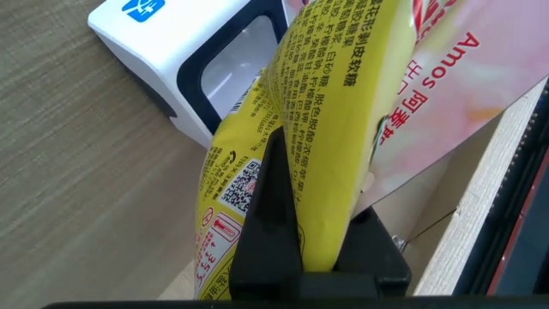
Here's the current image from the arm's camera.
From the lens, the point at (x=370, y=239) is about 7 cm away.
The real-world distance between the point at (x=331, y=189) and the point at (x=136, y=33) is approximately 13 cm.
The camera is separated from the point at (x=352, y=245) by 7 cm.
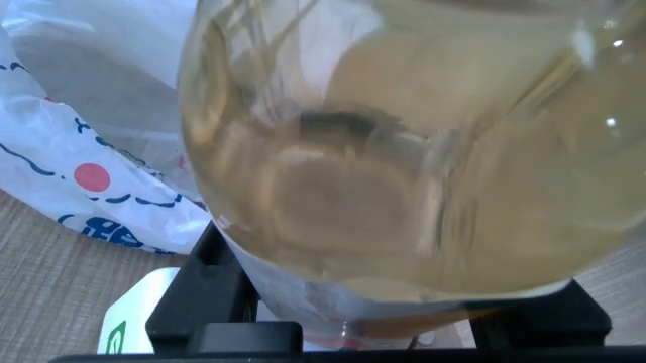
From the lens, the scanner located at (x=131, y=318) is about 15 cm away.
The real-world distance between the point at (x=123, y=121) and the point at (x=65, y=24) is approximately 9 cm.
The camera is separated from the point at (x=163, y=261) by 21 cm.
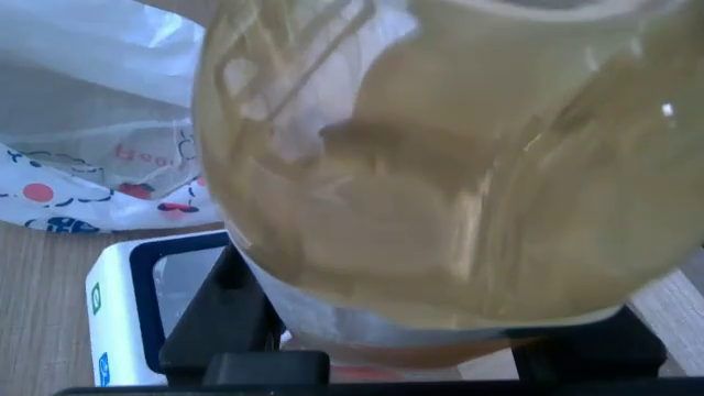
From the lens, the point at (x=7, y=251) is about 25 cm away.
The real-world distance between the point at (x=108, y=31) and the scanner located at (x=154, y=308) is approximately 28 cm.
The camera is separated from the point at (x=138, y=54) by 36 cm.
